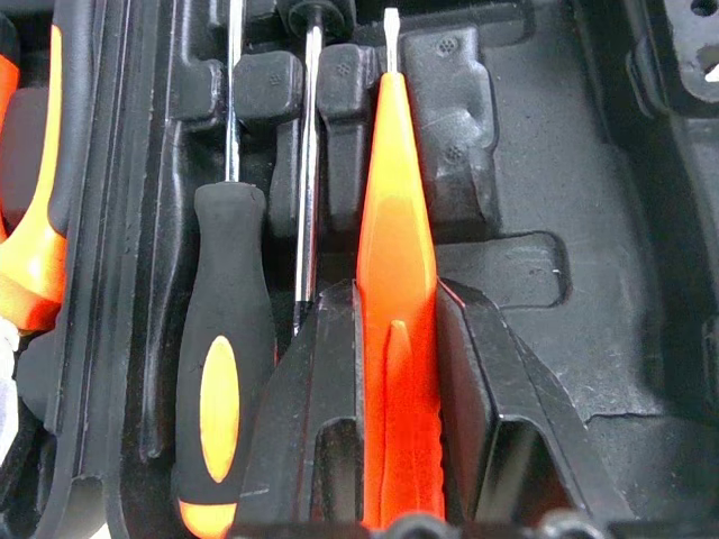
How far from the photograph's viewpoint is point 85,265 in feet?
0.32

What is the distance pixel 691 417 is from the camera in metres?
0.09

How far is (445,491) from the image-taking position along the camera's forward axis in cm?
8.2

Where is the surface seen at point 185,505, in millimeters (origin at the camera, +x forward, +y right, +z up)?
(87, -34, -46)

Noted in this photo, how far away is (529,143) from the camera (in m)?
0.11

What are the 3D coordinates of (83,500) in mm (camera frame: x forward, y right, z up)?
(90, -56, -47)

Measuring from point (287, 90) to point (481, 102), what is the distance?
0.150 feet

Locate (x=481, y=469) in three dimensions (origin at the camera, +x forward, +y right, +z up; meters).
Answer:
(0.064, 0.018, -0.029)

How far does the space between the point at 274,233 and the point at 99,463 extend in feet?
0.20

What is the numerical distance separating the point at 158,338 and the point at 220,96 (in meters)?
0.06

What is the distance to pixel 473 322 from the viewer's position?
76mm

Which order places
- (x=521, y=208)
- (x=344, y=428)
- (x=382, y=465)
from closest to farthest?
(x=344, y=428)
(x=382, y=465)
(x=521, y=208)

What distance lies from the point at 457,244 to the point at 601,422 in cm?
4.9

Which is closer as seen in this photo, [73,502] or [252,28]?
[73,502]

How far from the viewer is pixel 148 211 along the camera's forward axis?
0.10 metres

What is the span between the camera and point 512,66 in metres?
0.11

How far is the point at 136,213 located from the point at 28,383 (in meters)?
0.05

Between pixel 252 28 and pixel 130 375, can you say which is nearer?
pixel 130 375

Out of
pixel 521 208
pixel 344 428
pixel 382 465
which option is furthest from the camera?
pixel 521 208

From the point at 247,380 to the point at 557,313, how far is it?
2.69 inches

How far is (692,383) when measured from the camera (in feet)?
0.29

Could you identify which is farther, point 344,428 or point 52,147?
point 52,147

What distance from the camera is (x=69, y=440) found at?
89 millimetres
